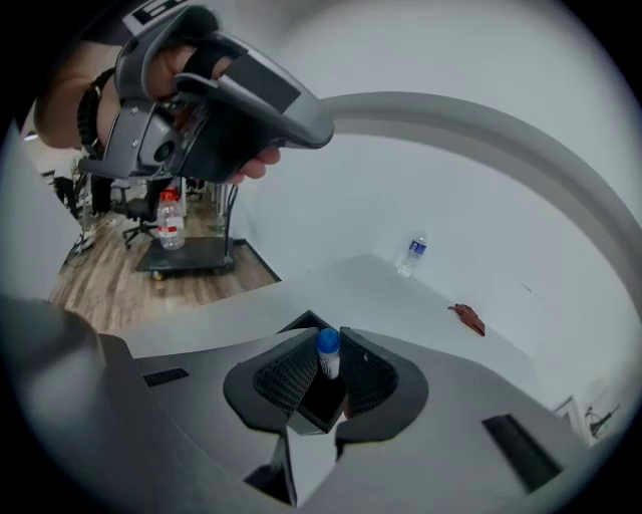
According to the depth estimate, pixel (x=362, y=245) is 29.0 inches from the camera.
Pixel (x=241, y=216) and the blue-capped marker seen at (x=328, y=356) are 74.8 inches apart.
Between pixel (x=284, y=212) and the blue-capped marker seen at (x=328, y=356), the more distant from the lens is pixel (x=284, y=212).
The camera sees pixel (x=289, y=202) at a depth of 40.7 inches.
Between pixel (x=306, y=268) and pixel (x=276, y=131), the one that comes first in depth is pixel (x=276, y=131).
